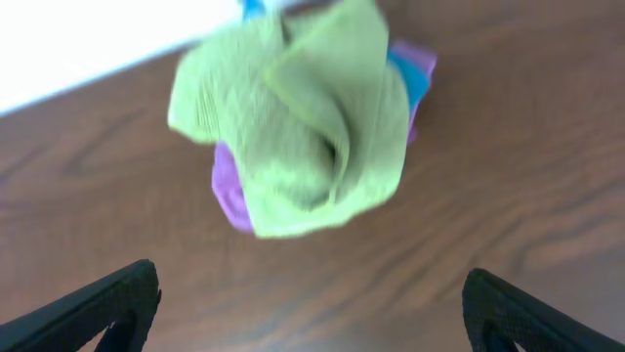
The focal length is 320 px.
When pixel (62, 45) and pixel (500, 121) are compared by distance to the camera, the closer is pixel (500, 121).
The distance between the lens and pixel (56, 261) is 341 mm.
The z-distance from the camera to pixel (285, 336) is 286 mm.
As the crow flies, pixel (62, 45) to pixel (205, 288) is 334 mm.
